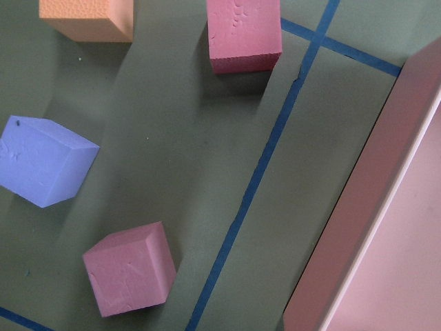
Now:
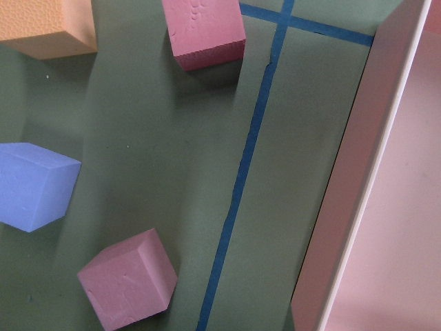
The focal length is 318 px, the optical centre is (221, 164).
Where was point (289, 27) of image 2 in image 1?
[321, 47]
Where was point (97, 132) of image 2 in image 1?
[120, 119]
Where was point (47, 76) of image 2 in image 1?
[80, 59]
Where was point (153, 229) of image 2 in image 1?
[160, 223]
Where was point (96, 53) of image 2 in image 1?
[130, 43]
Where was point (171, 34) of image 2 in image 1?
[211, 37]
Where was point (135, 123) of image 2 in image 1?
[158, 116]
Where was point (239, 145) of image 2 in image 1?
[256, 153]
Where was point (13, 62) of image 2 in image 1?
[48, 40]
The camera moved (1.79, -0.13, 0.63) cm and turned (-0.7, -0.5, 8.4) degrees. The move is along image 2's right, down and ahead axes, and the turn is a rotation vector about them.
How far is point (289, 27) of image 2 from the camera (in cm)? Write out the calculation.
In image 1: (321, 47)
Lens distortion: small
Without the rotation = (321, 47) rotated by (0.7, 0.5, -8.4) degrees = (306, 29)
Parallax in x = 306 − 289 = 17 px
Pixels from centre = 306 − 221 = 85 px
Depth = (focal length × move right − pixels from centre × move ahead) ÷ parallax = (318 × 1.79 − 85 × 0.63) ÷ 17 = (569.22 − 53.55) ÷ 17 = 515.67 ÷ 17 = 30.3 cm
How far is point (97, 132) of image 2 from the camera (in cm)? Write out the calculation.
In image 1: (120, 119)
Lens distortion: small
Without the rotation = (120, 119) rotated by (0.7, 0.5, -8.4) degrees = (117, 130)
Parallax in x = 117 − 97 = 20 px
Pixels from centre = 117 − 221 = -104 px
Depth = (focal length × move right − pixels from centre × move ahead) ÷ parallax = (318 × 1.79 − (-104) × 0.63) ÷ 20 = (569.22 − (-65.52)) ÷ 20 = 634.74 ÷ 20 = 31.7 cm
